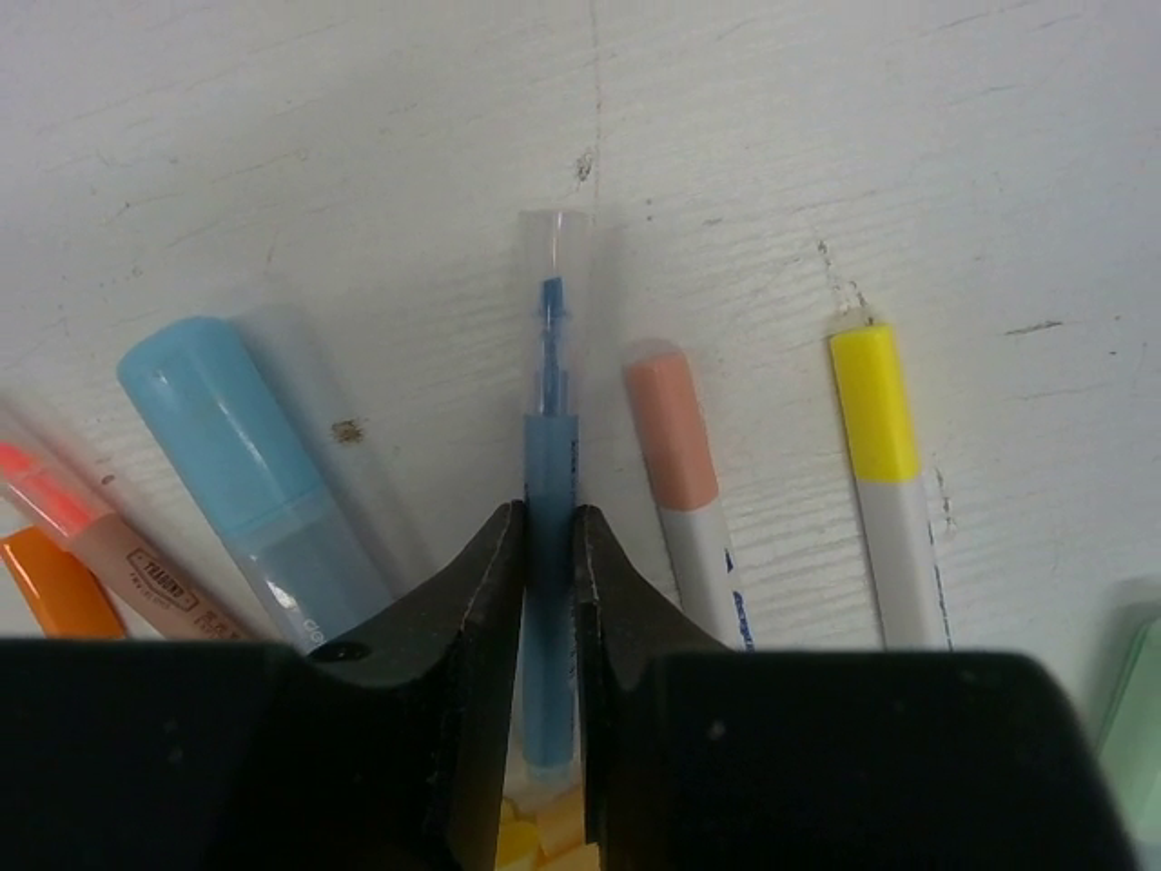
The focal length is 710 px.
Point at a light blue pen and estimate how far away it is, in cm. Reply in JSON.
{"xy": [554, 236], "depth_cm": 14.2}
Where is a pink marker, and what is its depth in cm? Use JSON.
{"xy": [672, 427], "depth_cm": 14.3}
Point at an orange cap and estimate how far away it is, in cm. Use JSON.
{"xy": [69, 606], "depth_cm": 15.3}
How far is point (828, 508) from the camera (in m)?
0.149
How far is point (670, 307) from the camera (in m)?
0.143
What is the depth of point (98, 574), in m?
0.151
